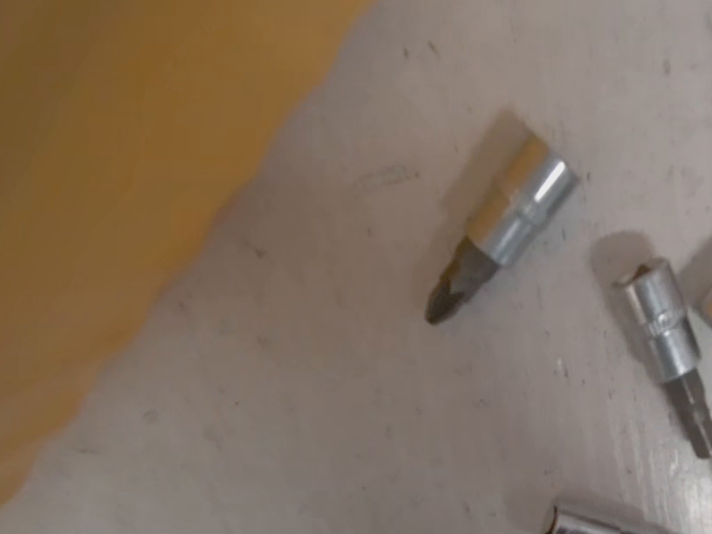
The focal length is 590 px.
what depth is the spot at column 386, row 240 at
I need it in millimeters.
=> 105 mm
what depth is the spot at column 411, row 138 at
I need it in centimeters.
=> 10 cm
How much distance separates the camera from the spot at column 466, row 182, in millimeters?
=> 101 mm
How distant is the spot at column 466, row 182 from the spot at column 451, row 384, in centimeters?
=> 3 cm
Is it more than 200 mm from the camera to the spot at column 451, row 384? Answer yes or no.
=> no
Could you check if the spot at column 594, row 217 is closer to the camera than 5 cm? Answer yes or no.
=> no
